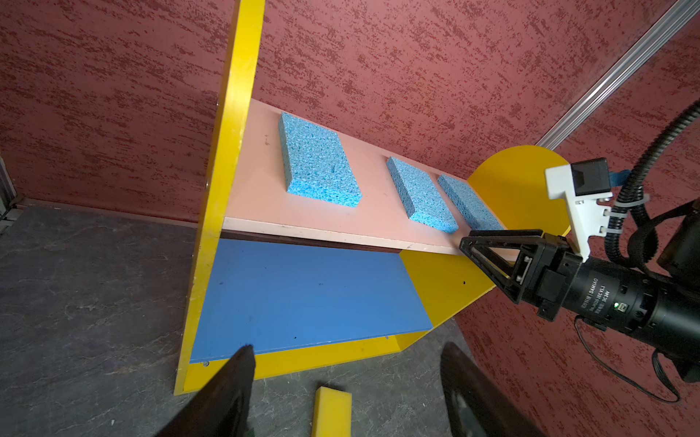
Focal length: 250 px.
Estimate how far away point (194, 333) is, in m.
0.28
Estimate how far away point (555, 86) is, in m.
0.62
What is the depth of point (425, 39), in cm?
46.9
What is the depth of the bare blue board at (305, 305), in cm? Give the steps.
Real size ≈ 19.5 cm
Endpoints: (297, 245), (311, 346)
Apparent size = √((311 - 297)² + (346 - 245)²) = 102 px
Depth = focal length · real size / apparent size = 250 · 19.5 / 102 = 47.8 cm
